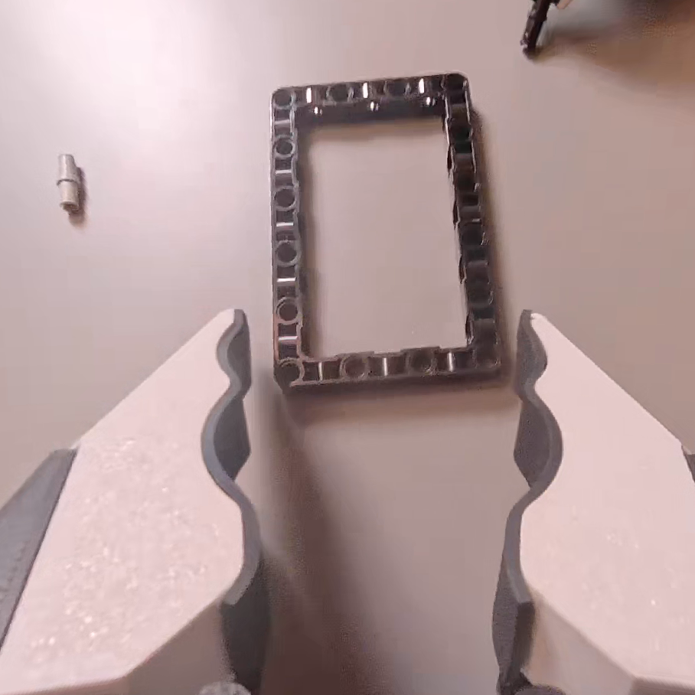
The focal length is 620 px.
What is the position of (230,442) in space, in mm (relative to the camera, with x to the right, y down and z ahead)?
(-19, 16, 104)

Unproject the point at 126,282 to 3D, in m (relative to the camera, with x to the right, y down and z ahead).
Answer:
(-0.059, -0.017, 0.173)

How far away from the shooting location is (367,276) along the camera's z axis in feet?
0.545

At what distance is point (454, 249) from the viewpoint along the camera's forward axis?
0.546 feet

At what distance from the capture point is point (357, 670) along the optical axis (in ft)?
0.443

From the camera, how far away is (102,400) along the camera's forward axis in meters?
0.162

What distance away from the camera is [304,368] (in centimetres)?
15.4

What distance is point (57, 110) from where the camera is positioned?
0.194 m

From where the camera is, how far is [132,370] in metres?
0.164

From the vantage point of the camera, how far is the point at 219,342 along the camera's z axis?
119 mm

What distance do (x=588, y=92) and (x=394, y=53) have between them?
0.058m

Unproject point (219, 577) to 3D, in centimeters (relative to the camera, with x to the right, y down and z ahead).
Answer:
(-1.5, 2.7, 7.2)

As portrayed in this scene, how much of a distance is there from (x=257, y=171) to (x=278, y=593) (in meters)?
0.114

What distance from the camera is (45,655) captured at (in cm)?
6.5
